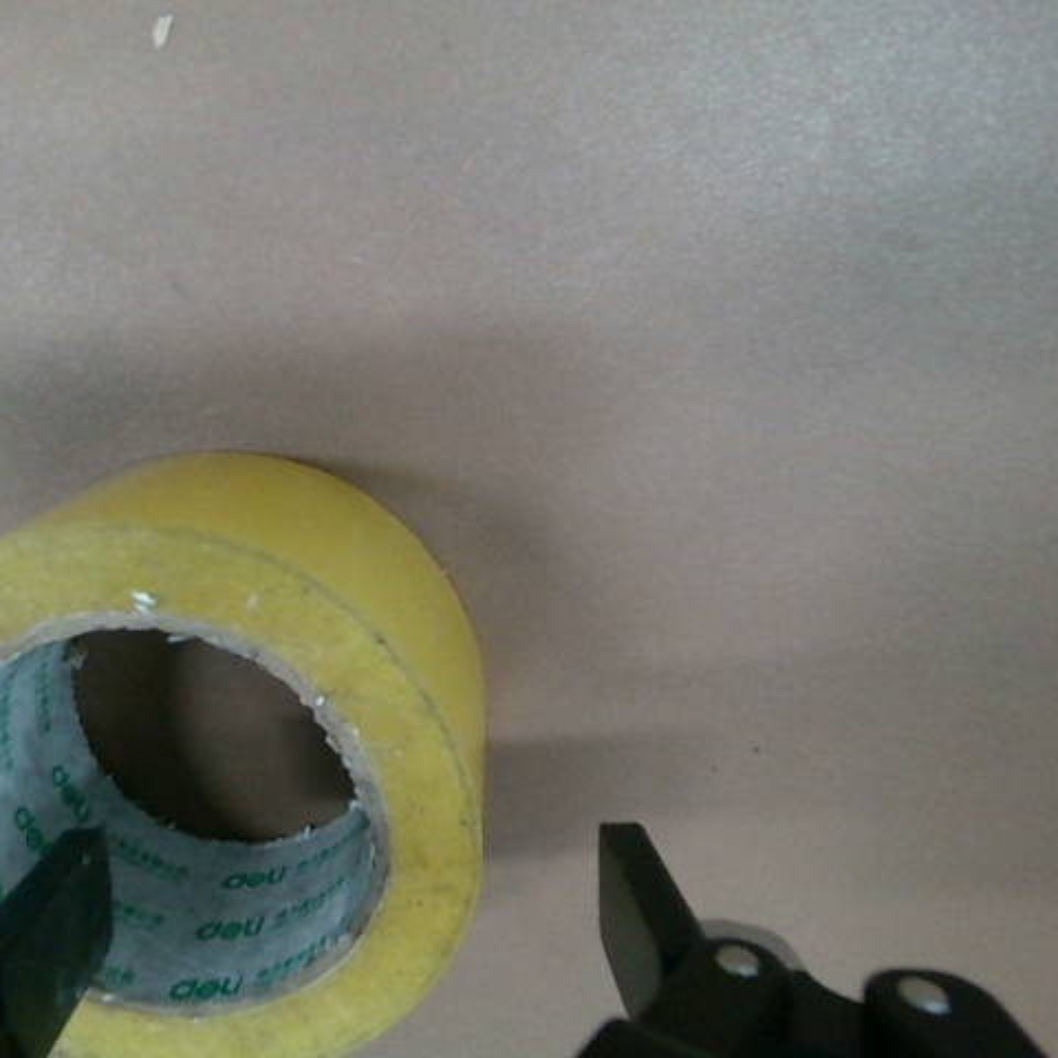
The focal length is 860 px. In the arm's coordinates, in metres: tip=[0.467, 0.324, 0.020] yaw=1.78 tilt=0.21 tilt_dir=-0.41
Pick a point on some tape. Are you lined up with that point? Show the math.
Tape: pixel (289, 946)
Going straight down, the gripper lands at: (354, 842)
Gap right in the picture ≈ -0.010 m
Gap up in the picture ≈ -0.011 m
Picture right, in the arm's axes = (cos(yaw), sin(yaw)) = (cos(1.78), sin(1.78)) = (-0.208, 0.978)
Picture up, in the arm's axes = (-sin(yaw), cos(yaw)) = (-0.978, -0.208)
Move = gap right * picture right + gap up * picture up = -0.010 * (-0.208, 0.978) + (-0.011) * (-0.978, -0.208) = (0.013, -0.007) m
New position = tip + move = (0.467, 0.324) + (0.013, -0.007) = (0.480, 0.317) m
Distance to move = sqrt(0.013^2 + (-0.007)^2) = 0.015 m
Lined up (within 0.02 m)? 0.015 < 0.02, so yes
